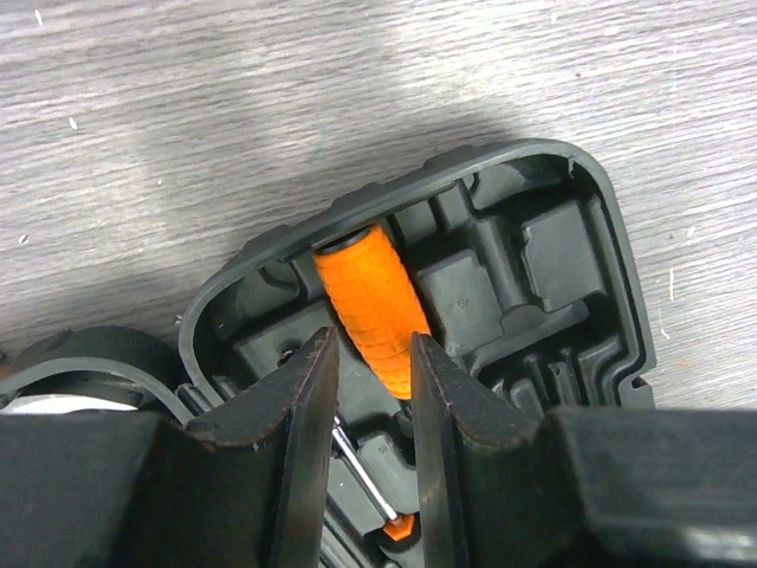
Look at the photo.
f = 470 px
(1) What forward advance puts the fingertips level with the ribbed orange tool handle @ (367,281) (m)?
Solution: Approx. 0.01 metres.
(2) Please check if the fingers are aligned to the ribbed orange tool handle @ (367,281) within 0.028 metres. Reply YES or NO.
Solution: YES.
